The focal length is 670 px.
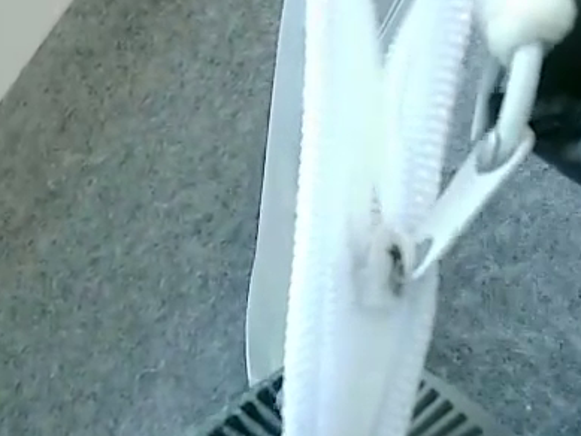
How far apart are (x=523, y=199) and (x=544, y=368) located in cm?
6.8

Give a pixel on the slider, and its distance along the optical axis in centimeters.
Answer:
(393, 260), 9.4 centimeters

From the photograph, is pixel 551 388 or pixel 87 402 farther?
pixel 87 402

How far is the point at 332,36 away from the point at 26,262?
0.35m

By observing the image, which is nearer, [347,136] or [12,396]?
[347,136]

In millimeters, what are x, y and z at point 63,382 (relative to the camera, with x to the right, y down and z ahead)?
(-113, 83, 348)

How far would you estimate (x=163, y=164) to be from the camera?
37.5 cm

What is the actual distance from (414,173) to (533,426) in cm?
16.9

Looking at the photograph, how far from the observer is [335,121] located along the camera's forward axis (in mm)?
89

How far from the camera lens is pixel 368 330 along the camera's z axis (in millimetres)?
95

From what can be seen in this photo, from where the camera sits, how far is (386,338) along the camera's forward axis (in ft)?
0.32

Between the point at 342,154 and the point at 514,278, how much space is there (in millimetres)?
184

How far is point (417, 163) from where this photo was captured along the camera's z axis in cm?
9.5

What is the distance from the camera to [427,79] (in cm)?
9.5

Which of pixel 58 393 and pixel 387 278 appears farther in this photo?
pixel 58 393

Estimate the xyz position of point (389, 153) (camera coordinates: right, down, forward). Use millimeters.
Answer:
(14, -9, 96)

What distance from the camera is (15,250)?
403 mm

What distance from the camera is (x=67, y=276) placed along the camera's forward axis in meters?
0.38
